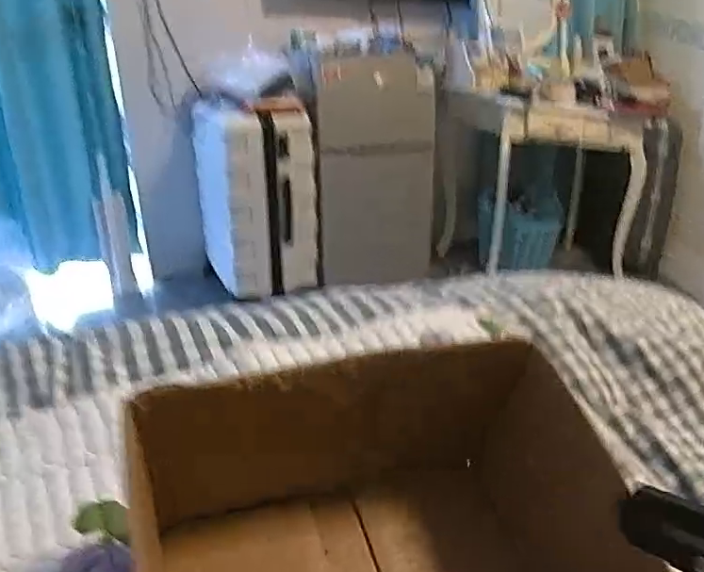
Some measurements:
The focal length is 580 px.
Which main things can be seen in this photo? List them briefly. cardboard box, bed, suitcase, small fridge, table, basket, curtains
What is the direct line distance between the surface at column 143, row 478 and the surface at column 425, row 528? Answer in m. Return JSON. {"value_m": 0.176}
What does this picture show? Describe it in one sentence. An open, empty cardboard box sits on a bed with striped and checked bedding, with a white suitcase, a grey fridge and a cluttered white table against the wall behind it.
